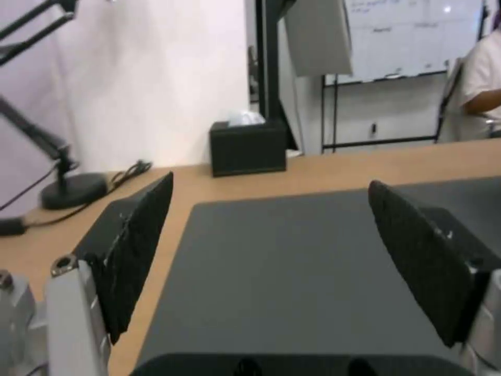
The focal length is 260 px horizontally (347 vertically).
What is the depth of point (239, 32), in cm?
71.8
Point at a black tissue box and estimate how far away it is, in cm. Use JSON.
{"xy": [251, 149], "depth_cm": 66.6}
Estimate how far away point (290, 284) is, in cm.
32.9
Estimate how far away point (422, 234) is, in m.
0.09
